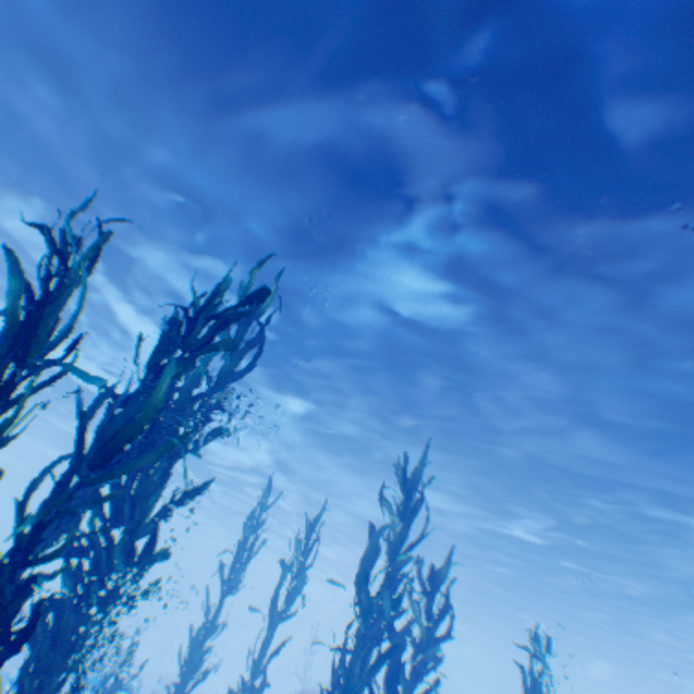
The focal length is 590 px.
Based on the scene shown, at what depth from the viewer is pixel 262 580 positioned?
74.4 metres

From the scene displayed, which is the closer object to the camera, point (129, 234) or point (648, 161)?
point (648, 161)

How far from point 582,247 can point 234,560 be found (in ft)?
27.5

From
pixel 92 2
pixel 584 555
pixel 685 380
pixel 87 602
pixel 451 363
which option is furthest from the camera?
pixel 584 555

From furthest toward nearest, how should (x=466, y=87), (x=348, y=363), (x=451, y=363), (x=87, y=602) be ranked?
(x=348, y=363), (x=451, y=363), (x=466, y=87), (x=87, y=602)

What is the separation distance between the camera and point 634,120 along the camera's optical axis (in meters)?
7.58

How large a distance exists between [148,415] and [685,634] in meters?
28.4

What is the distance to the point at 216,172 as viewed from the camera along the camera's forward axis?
11081 millimetres

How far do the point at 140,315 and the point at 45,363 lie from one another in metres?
14.6

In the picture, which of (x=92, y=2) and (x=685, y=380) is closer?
(x=92, y=2)

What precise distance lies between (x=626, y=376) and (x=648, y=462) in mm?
3719

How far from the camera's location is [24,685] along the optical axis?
16.6ft

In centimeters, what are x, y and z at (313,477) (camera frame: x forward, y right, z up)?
(2585, -155, -583)

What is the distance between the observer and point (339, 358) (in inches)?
612

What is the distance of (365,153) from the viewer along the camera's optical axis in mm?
9469

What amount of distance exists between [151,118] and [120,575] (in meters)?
8.10

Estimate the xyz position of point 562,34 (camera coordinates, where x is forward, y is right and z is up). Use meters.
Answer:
(7.03, 2.42, 3.55)

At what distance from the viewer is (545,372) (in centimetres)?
1276

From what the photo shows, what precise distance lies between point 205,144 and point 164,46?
1.80 metres

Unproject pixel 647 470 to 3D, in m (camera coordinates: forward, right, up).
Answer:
(14.70, 7.25, -3.03)

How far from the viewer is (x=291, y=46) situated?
8337mm

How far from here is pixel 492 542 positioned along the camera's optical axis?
24.2 meters

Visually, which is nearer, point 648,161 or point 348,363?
point 648,161
